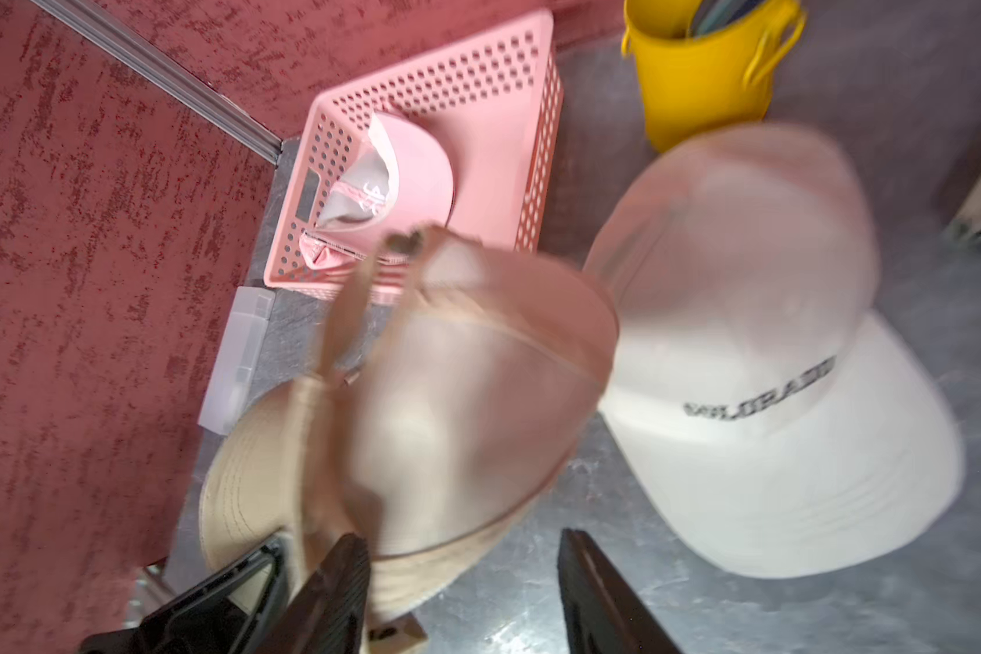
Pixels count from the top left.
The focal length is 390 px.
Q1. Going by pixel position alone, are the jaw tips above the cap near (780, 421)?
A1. no

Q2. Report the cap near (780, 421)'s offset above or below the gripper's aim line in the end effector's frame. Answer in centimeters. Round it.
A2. 7 centimeters down

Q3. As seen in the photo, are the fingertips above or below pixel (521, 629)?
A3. above

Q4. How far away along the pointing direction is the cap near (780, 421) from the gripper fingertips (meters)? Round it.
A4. 0.13 meters

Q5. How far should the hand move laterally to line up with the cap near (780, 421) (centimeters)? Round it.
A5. 20 centimeters right

